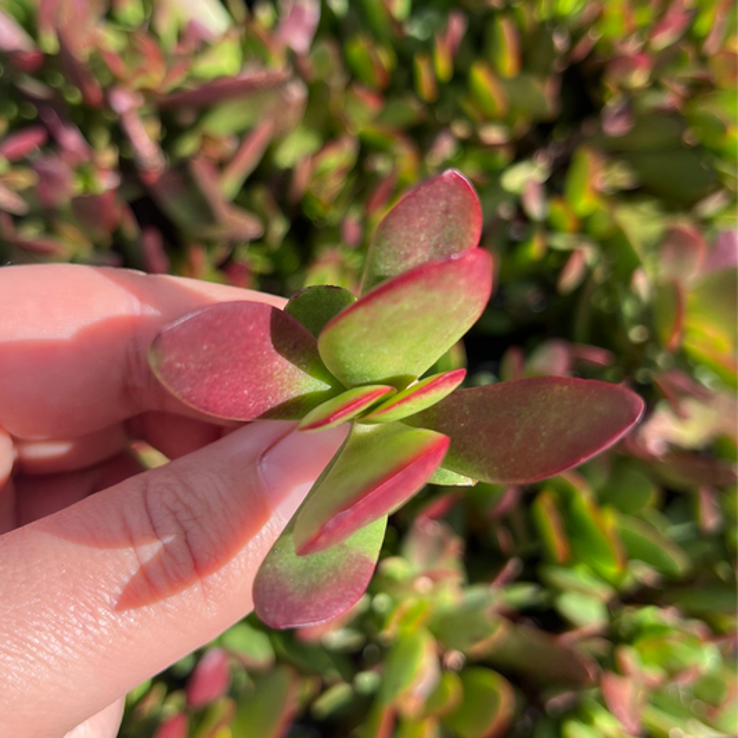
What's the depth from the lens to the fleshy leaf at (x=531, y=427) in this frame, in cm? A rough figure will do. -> 12 centimeters
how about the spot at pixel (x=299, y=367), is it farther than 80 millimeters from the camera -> yes
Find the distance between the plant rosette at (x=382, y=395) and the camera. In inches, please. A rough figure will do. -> 5 inches
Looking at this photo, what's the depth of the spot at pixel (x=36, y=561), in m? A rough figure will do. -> 0.14 meters
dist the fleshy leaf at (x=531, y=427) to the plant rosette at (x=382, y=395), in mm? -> 19 millimeters
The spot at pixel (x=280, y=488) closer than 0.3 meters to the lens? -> yes
